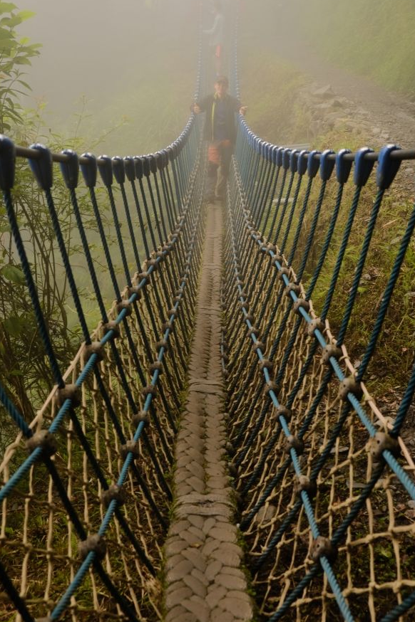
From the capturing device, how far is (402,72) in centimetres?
727

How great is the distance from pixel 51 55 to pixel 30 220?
61.2 ft

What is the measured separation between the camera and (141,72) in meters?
15.6

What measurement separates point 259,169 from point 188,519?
3.31 m

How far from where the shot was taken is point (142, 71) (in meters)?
15.5

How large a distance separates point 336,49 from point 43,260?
32.8ft

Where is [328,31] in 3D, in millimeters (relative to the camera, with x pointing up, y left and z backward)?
(6665, -2878, -11392)

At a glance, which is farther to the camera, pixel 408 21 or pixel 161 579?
pixel 408 21

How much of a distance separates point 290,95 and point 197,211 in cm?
495

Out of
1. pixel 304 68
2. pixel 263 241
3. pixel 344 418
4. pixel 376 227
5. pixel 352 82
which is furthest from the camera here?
pixel 304 68

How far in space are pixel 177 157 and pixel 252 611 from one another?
3.46m

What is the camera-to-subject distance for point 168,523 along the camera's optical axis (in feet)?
5.67

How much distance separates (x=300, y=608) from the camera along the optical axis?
1365 mm

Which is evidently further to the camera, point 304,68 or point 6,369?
point 304,68

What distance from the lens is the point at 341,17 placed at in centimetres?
1086

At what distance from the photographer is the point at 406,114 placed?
5.96 metres

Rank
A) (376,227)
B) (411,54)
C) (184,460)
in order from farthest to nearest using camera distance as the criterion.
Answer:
(411,54) > (376,227) > (184,460)

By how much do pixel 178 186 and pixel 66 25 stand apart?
1850cm

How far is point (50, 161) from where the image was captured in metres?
1.04

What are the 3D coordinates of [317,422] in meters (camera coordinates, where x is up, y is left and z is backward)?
(-0.35, -0.35, -1.56)

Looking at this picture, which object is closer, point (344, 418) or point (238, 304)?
point (344, 418)

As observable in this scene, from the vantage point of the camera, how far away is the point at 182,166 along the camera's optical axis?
201 inches

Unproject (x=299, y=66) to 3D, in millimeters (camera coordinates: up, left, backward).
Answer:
(5317, -2004, -10418)
